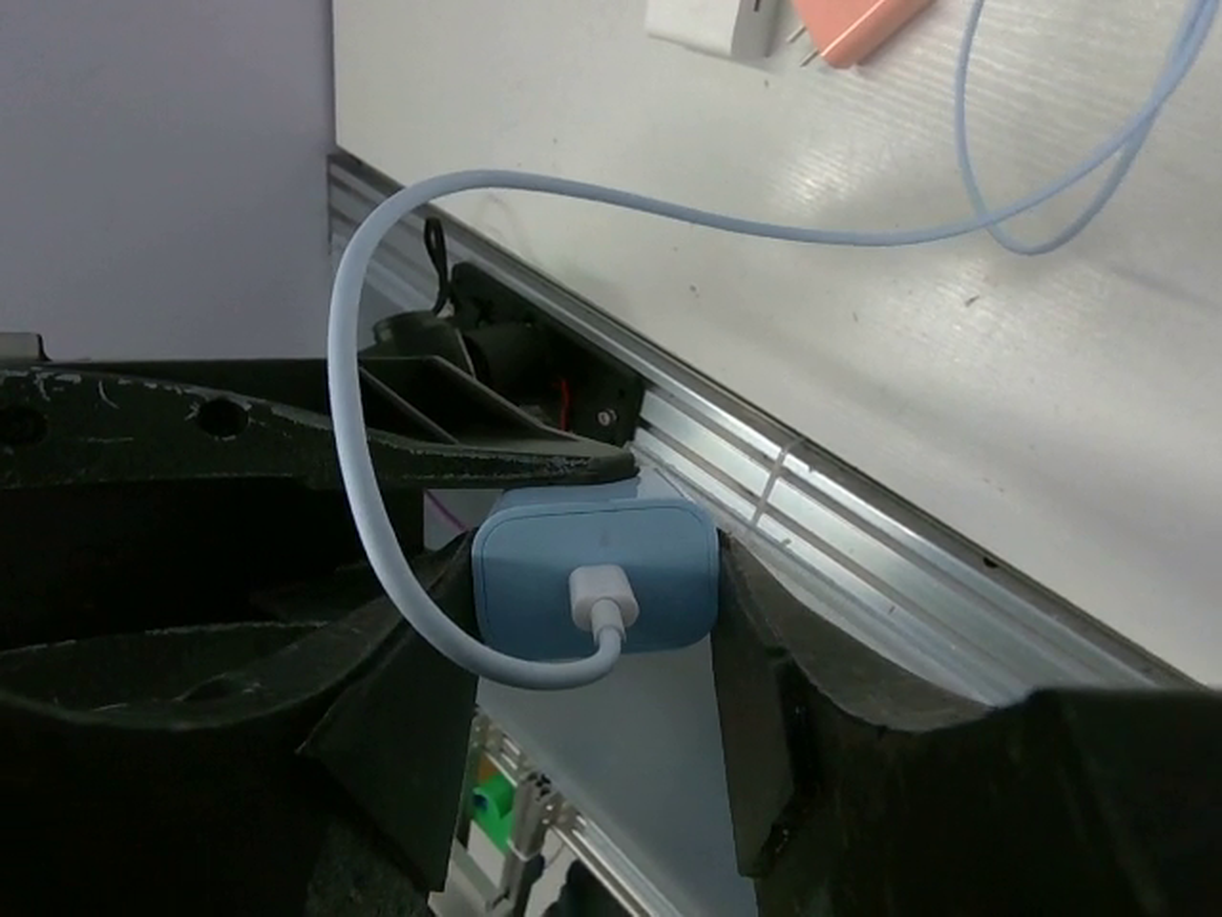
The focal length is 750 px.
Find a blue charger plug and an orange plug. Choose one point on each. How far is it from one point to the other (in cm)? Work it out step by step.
Blue charger plug: pixel (638, 526), depth ≈ 12.9 cm
Orange plug: pixel (850, 37), depth ≈ 31.6 cm
Difference in the image plane ≈ 21.1 cm
Depth difference = 31.6 − 12.9 = 18.7 cm
Straight-line distance = √(difference in the image plane² + depth difference²) = √(21.1² + 18.7²) = 28.2 cm
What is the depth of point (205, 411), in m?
0.145
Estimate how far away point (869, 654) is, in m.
0.084
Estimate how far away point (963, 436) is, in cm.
36.8
